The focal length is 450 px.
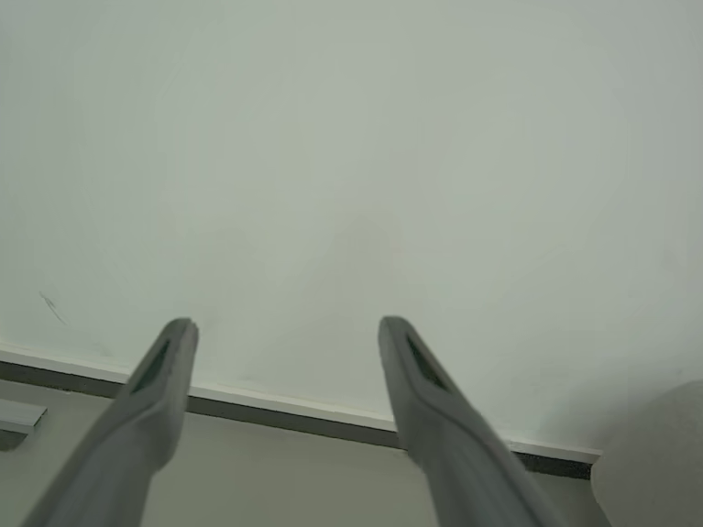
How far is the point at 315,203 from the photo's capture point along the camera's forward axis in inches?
24.69

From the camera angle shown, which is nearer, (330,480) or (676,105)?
(676,105)

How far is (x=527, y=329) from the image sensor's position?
0.736 metres

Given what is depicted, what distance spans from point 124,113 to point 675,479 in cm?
82.9

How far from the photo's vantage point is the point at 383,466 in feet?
2.535

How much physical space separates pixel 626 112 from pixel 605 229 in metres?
0.154

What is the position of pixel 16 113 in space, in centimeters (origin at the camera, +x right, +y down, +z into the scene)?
(-44.6, -20.6, 54.2)

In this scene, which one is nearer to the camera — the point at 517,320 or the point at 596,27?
the point at 596,27

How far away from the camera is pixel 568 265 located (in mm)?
696

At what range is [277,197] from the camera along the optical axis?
2.031ft

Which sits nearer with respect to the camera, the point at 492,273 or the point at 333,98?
the point at 333,98

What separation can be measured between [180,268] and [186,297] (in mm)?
50

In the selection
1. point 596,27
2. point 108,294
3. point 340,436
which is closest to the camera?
point 596,27

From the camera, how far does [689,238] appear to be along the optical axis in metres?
0.692

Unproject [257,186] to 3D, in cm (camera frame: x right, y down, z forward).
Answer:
(-13.0, -10.7, 61.0)

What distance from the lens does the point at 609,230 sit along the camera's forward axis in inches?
26.70

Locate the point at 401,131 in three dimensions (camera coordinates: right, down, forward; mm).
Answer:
(62, -168, 600)

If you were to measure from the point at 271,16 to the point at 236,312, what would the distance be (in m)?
0.408

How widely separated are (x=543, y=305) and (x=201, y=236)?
52.1cm

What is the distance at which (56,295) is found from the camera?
25.46 inches

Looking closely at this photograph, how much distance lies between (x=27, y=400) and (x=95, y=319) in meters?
0.195

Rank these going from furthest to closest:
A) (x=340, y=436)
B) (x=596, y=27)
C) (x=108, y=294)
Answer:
(x=340, y=436) > (x=108, y=294) > (x=596, y=27)

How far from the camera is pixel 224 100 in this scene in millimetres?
565
